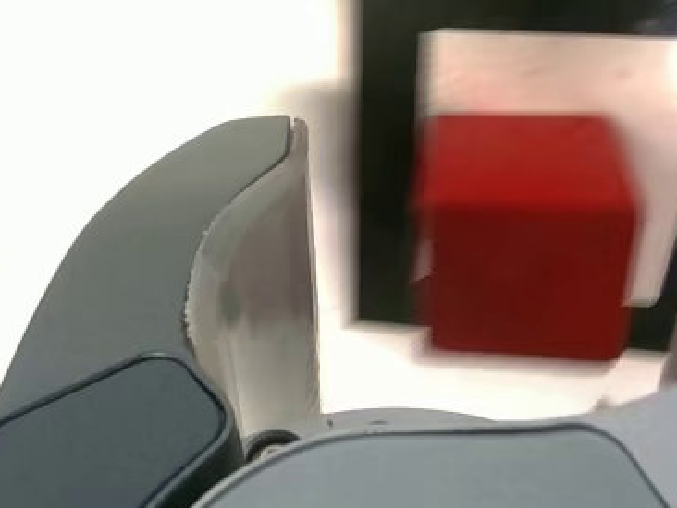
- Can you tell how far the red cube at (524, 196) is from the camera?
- about 13.5 cm
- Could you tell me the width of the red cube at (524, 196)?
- about 3.9 cm
